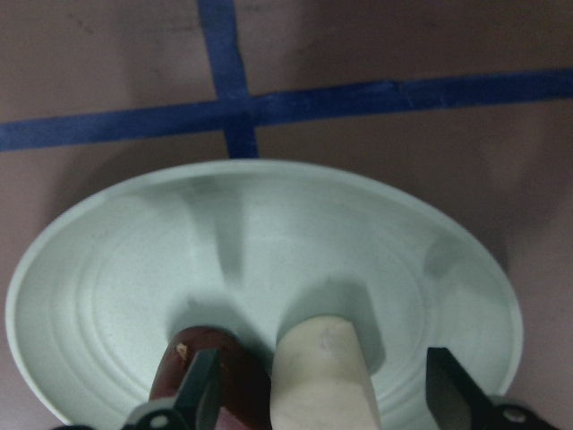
The range from the camera to the brown bun located at <236, 375> is 0.171 meters.
The camera is separated from the cream bun located at <319, 358> by 0.157 meters.
From the lens, the spot at <165, 240> is about 0.157 meters away.
From where the picture was taken, the spot at <506, 350> is about 0.160 meters away.
The spot at <357, 89> lies at roughly 0.128 meters from the camera.
